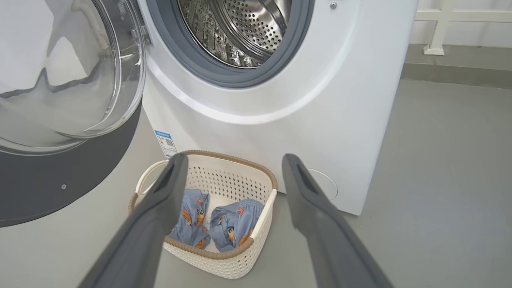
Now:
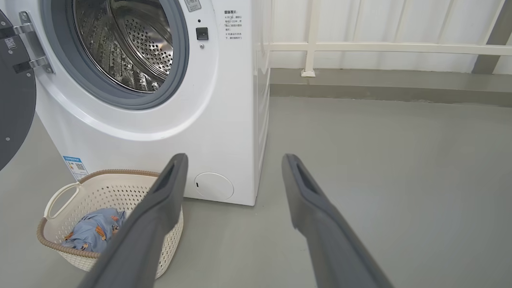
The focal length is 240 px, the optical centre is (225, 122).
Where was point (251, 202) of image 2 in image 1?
[359, 210]
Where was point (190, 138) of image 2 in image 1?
[296, 125]
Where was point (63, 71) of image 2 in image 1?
[160, 42]
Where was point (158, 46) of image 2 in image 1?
[255, 15]
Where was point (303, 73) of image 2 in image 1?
[427, 50]
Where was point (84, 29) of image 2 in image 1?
out of view
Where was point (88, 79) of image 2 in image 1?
[185, 51]
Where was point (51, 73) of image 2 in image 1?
[149, 44]
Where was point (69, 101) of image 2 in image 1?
[165, 75]
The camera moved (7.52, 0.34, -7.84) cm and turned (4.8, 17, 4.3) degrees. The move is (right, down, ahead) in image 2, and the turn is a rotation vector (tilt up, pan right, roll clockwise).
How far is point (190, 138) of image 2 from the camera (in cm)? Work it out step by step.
Same point in image 1: (296, 125)
Lens distortion: small
With the camera's turn undone = (296, 125) rotated by (-4.8, -17, -4.3) degrees = (224, 142)
Shift in x = 224 − 190 = 34 px
Pixels from centre = 224 − 225 = -1 px
Depth = (focal length × move right − pixels from centre × move ahead) ÷ shift = (240 × 7.52 − (-1) × (-7.84)) ÷ 34 = (1804.8 − 7.84) ÷ 34 = 1796.96 ÷ 34 = 52.9 cm
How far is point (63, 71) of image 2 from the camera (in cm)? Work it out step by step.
Same point in image 1: (160, 42)
Lens distortion: small
With the camera's turn undone = (160, 42) rotated by (-4.8, -17, -4.3) degrees = (71, 63)
Shift in x = 71 − 63 = 8 px, too small to triangulate
Depth ≈ 53.7 cm
